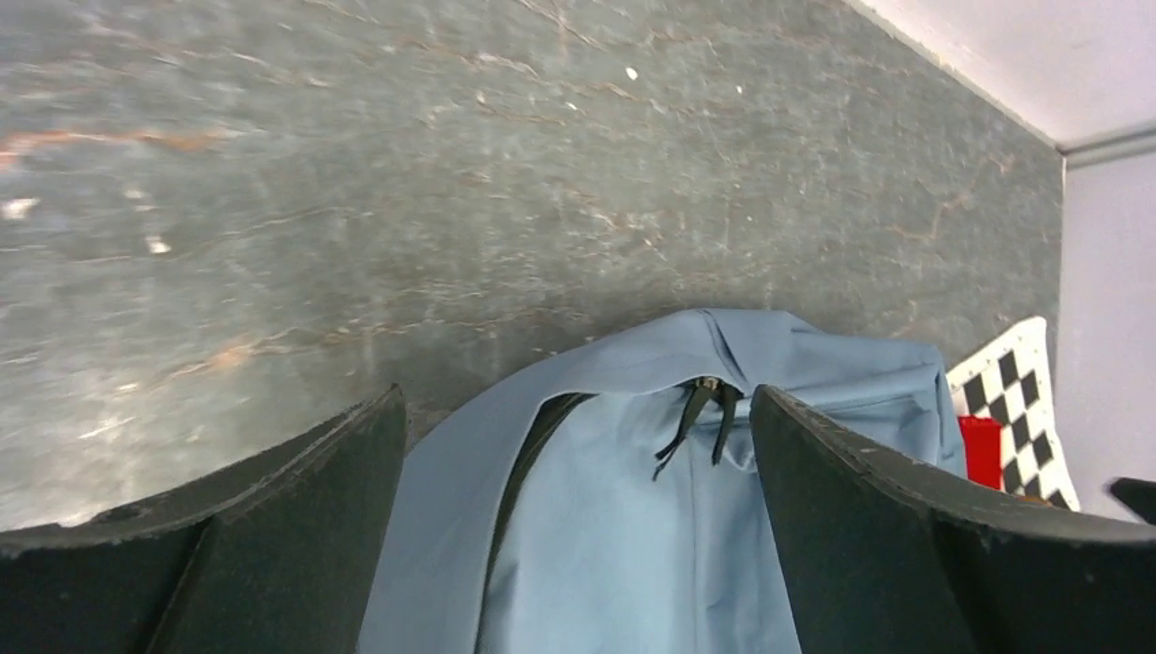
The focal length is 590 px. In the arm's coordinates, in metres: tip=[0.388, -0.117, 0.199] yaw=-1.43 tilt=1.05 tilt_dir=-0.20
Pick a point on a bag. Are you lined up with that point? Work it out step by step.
Bag: at (656, 518)
Where the gripper would land, going straight down: (403, 388)
Gap right in the image: about 0.111 m
Gap up in the image: about -0.066 m
Image right, in the arm's axes = (cos(yaw), sin(yaw)) = (cos(-1.43), sin(-1.43)) = (0.140, -0.990)
Image up, in the arm's axes = (-sin(yaw), cos(yaw)) = (0.990, 0.140)
Move = gap right * image right + gap up * image up = 0.111 * (0.140, -0.990) + (-0.066) * (0.990, 0.140) = (-0.050, -0.119) m
Target = tip + move = (0.388, -0.117) + (-0.050, -0.119) = (0.338, -0.236) m
Distance to move = sqrt((-0.050)^2 + (-0.119)^2) = 0.129 m
Lined up (within 0.02 m)? 0.129 >= 0.02, so no
